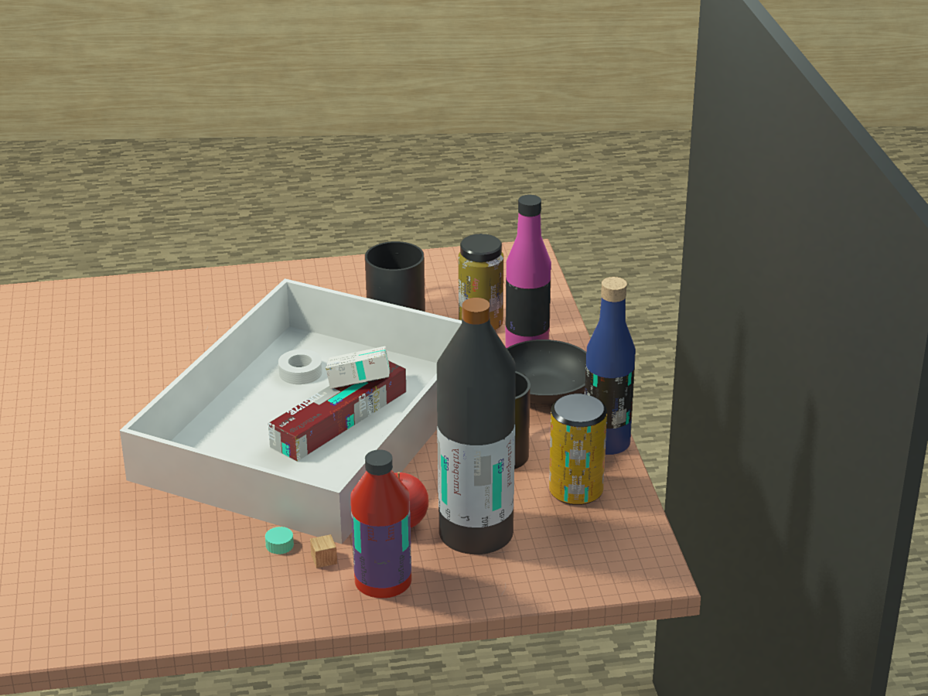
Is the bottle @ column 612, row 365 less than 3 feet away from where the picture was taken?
no
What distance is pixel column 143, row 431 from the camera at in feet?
approximately 7.1 feet
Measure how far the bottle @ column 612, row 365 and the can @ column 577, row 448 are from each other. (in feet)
approximately 0.4 feet
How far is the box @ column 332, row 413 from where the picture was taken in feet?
approximately 7.3 feet
